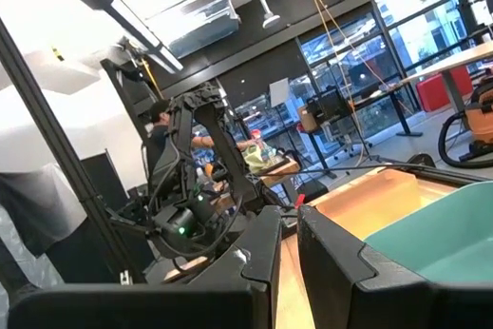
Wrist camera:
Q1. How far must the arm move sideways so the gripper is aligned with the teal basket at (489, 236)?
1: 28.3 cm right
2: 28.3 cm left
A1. 1

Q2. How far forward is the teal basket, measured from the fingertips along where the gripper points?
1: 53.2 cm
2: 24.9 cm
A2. 2

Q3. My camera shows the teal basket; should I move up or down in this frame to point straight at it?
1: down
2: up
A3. 1

